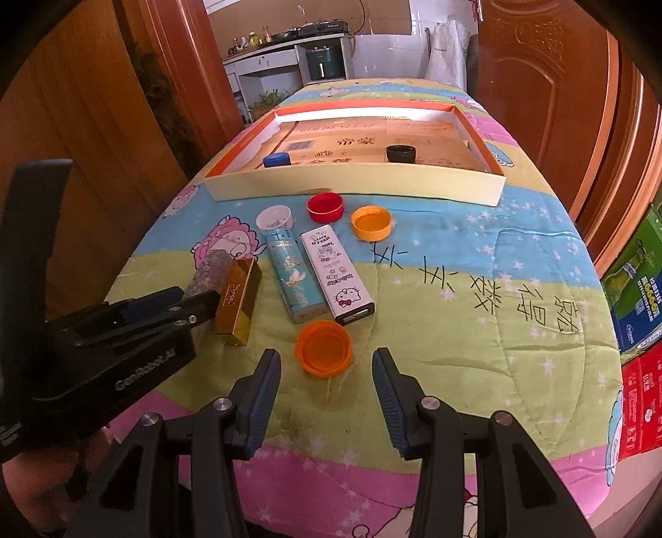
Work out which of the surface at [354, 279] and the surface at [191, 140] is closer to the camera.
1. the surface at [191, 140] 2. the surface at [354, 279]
2
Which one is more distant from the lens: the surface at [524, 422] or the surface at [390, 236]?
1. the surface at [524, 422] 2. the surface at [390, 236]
2
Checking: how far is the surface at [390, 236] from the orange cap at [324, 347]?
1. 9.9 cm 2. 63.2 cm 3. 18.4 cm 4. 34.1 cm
1
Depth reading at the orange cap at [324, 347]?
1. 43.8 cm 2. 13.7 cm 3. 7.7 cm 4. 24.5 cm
2
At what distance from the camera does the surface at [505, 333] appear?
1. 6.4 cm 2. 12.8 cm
2
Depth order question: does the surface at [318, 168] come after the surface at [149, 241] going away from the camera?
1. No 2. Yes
1
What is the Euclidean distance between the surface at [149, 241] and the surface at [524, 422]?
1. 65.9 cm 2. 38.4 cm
2
